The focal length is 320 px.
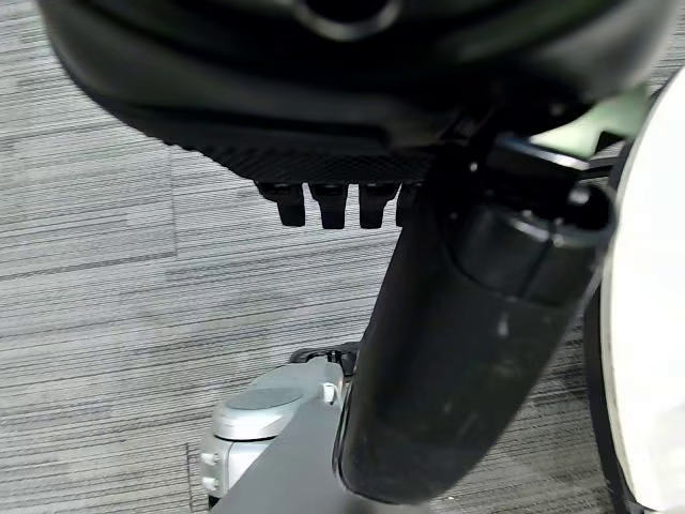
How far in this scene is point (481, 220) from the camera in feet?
0.15

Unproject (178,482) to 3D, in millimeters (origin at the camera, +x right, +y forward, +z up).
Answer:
(-297, 529, -344)

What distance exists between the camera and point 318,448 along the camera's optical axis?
0.652 ft

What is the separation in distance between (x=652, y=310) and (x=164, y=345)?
0.66m

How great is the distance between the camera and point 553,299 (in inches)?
1.80

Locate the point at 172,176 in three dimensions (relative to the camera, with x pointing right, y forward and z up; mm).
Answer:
(-368, 635, 188)

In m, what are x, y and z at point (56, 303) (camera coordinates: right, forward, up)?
(-0.556, 0.588, -0.058)

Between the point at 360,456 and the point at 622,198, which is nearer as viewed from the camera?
the point at 360,456

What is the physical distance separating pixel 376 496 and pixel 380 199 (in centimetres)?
9.7

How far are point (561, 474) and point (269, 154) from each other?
27.56 inches

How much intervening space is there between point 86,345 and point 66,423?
0.13m

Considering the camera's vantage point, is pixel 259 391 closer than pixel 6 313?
Yes

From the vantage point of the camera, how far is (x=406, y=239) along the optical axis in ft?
0.20

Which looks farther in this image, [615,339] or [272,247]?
[272,247]

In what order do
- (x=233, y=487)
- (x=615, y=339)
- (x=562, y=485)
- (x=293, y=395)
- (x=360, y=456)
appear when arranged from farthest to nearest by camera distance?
(x=562, y=485), (x=293, y=395), (x=615, y=339), (x=233, y=487), (x=360, y=456)

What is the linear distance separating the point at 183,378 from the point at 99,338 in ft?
0.58

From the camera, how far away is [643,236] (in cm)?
23.6

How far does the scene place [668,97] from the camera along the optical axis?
0.26 m

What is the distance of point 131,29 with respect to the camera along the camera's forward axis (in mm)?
42

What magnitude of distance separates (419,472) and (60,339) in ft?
2.48

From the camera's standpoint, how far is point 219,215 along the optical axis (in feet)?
2.04

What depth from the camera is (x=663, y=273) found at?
0.23m

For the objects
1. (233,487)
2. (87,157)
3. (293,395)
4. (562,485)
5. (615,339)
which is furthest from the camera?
(87,157)
